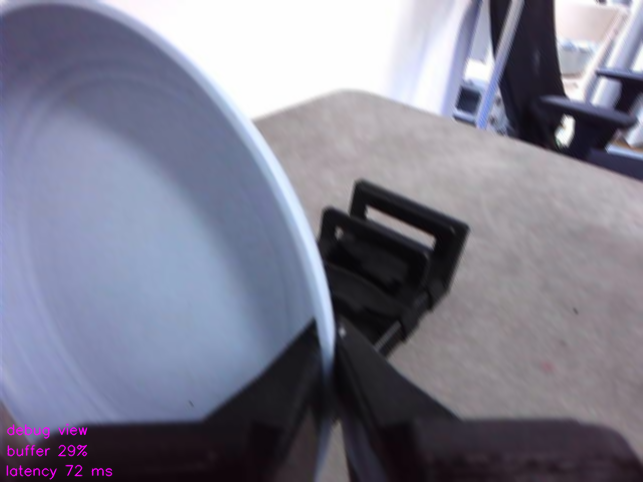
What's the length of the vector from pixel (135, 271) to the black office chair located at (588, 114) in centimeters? 123.8 cm
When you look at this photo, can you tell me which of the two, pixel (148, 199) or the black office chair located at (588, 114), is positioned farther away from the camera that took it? the black office chair located at (588, 114)
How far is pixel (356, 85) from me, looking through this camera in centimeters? 97.8 cm
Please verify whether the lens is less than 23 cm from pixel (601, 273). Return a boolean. false
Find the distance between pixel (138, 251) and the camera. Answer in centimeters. 16.6 cm
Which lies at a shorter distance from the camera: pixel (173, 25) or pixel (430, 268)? pixel (430, 268)
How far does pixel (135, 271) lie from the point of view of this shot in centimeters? 16.8 cm
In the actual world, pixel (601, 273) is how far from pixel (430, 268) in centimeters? 20.9 cm
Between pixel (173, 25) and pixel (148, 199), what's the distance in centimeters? 51.0 cm
